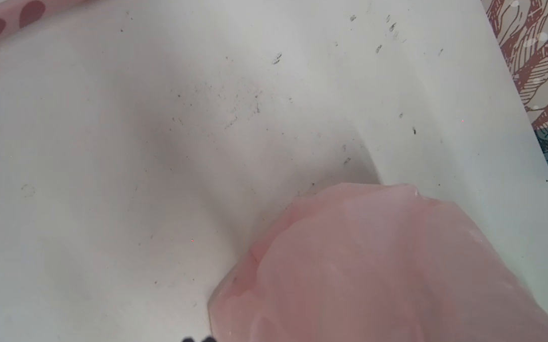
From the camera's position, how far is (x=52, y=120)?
14.9 cm

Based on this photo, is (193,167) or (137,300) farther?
(193,167)

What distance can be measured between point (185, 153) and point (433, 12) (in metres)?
0.359

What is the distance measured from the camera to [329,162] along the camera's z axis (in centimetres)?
28.6

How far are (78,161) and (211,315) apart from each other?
0.114m

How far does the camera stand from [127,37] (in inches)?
7.08

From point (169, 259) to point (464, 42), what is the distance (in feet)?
1.464

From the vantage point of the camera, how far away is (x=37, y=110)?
5.70 inches

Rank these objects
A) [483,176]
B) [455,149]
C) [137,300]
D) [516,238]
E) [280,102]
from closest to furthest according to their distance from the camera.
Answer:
1. [137,300]
2. [280,102]
3. [455,149]
4. [483,176]
5. [516,238]

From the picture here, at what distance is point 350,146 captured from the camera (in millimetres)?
306

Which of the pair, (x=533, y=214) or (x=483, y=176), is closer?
(x=483, y=176)

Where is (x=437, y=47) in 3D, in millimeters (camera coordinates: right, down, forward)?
(174, -130, 427)

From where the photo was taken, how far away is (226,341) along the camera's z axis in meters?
0.197

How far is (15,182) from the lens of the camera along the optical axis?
136mm

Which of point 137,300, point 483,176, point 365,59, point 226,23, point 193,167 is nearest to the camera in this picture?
point 137,300

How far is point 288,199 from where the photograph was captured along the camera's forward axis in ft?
0.826

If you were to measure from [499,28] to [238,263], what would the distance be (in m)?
0.515

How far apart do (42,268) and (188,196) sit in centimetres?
8.5

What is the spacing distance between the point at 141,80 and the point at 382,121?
230 millimetres

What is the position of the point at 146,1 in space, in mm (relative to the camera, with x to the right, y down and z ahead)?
(-77, -96, 190)

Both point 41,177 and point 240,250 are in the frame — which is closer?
point 41,177

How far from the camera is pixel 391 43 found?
365mm

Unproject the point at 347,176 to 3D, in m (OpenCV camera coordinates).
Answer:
(0.055, 0.004, 0.298)
